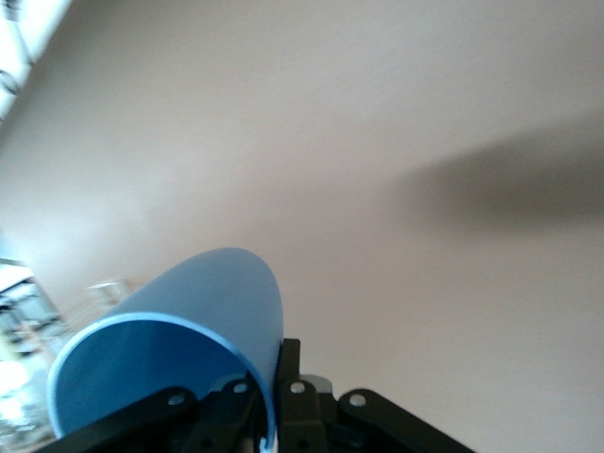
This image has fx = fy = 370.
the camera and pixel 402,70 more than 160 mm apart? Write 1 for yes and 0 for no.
1
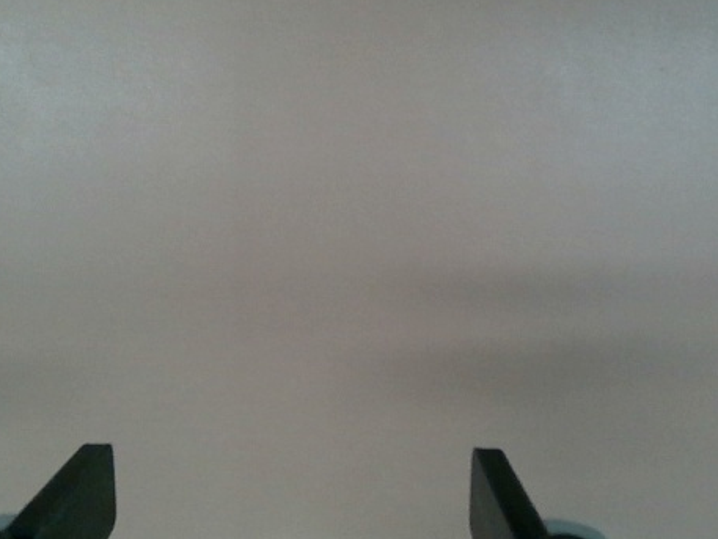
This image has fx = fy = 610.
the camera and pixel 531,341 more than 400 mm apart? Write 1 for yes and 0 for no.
1
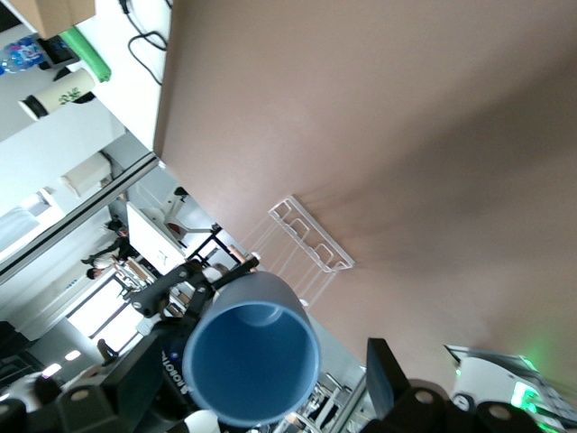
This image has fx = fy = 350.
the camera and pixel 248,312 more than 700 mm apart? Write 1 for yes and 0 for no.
0
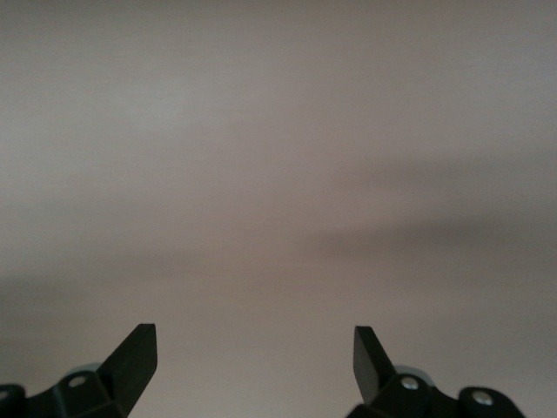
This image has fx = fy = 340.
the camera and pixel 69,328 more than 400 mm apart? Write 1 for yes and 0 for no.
1
